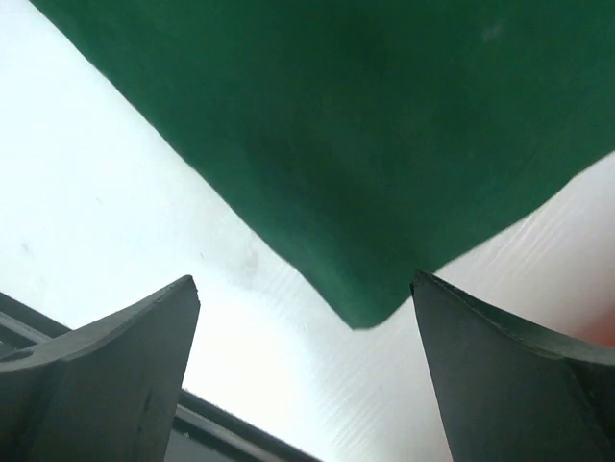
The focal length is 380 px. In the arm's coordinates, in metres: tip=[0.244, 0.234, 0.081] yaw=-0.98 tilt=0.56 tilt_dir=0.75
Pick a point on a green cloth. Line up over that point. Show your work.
Green cloth: pixel (377, 135)
Going straight down, the gripper lands at: (318, 229)
Error right in the image ≈ 0.030 m
Error up in the image ≈ 0.051 m
Image right, in the arm's axes = (cos(yaw), sin(yaw)) = (cos(-0.98), sin(-0.98)) = (0.557, -0.830)
Image up, in the arm's axes = (-sin(yaw), cos(yaw)) = (0.830, 0.557)
Move = error right × image right + error up × image up = 0.030 × (0.557, -0.830) + 0.051 × (0.830, 0.557) = (0.059, 0.004) m
Target = tip + move = (0.244, 0.234) + (0.059, 0.004) = (0.303, 0.238) m
Distance to move = √(0.059² + 0.004²) = 0.059 m
Lined up already (within 0.02 m)? 0.059 ≥ 0.02, so no
